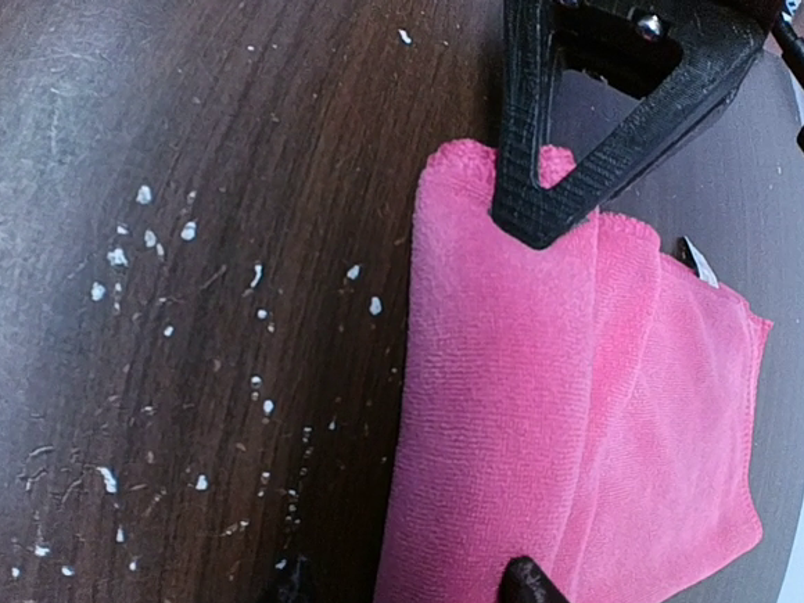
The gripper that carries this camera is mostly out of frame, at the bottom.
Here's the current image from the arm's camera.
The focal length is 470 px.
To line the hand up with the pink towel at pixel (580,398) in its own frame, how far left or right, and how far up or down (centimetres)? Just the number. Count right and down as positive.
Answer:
[3.9, -3.1]
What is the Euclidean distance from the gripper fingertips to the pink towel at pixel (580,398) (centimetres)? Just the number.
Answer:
5.6
